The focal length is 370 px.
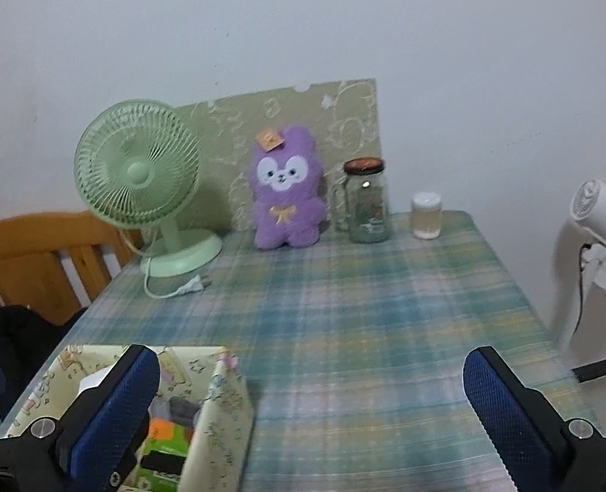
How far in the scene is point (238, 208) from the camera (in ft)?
2.52

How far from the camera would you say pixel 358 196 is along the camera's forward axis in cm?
62.0

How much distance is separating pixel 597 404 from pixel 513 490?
1.11 meters

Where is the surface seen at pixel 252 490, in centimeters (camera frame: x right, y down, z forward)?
(-4.5, 21.4, 27.0)

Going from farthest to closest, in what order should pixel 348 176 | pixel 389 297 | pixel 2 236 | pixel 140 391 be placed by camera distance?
1. pixel 2 236
2. pixel 348 176
3. pixel 389 297
4. pixel 140 391

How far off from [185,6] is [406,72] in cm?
44.5

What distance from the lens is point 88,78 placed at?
2.114ft

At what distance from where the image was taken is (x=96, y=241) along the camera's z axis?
0.79 meters

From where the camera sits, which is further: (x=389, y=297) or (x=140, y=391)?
(x=389, y=297)

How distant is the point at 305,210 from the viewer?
0.65 m

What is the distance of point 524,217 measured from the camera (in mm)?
718

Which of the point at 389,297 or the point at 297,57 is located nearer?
the point at 389,297

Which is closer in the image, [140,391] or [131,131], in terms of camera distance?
[140,391]

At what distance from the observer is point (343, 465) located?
28.3 cm

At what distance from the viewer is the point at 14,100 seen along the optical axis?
2.177ft

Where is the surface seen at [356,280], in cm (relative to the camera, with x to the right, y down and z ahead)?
(8.0, 5.1, 54.9)

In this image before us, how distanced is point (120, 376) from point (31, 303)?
3.822 feet

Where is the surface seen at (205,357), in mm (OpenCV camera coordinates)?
(-86, 98, 307)

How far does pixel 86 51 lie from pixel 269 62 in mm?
415

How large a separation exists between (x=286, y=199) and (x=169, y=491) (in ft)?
1.65

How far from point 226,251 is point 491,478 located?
0.59 metres

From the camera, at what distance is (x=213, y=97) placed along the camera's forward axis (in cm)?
66.4

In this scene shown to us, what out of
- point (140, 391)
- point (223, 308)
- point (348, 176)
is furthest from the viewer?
point (348, 176)
